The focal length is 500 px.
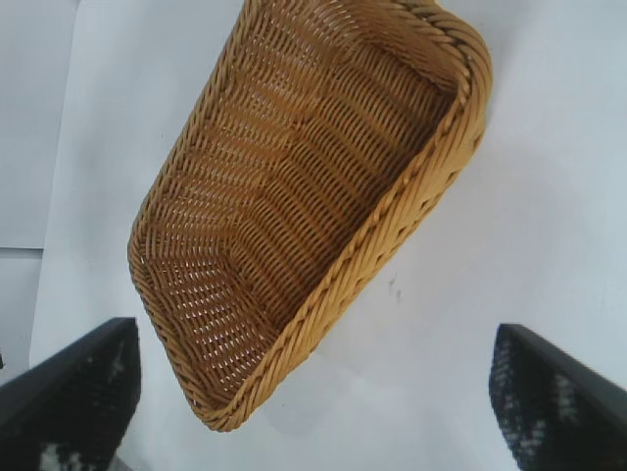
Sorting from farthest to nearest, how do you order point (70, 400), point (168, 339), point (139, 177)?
point (139, 177) > point (168, 339) > point (70, 400)

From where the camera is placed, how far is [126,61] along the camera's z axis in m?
0.574

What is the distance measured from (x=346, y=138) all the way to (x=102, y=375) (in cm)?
28.9

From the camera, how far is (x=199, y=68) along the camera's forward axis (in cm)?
48.6

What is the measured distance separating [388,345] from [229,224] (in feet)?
0.582

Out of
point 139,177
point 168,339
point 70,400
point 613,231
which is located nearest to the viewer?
point 70,400

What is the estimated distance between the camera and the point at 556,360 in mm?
100

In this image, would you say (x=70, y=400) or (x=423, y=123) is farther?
(x=423, y=123)

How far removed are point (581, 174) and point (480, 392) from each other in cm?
13.6

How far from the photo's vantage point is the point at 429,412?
0.319 m

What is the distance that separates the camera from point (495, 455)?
293mm

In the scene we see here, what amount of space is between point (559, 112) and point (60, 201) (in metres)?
0.603

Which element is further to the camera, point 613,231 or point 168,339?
point 168,339

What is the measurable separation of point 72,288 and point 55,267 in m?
0.058

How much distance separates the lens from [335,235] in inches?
14.44

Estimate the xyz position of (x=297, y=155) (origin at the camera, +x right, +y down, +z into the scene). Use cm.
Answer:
(-2.0, -5.8, 39.7)

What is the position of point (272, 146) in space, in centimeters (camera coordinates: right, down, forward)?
(-4.0, -6.5, 39.8)

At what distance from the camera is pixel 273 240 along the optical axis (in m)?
0.407

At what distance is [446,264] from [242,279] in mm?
181

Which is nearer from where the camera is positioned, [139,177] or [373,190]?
[373,190]

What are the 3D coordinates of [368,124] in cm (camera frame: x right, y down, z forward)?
(3.2, -7.4, 35.5)

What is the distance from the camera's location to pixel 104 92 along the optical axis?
602 mm

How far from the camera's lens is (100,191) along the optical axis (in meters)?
0.589
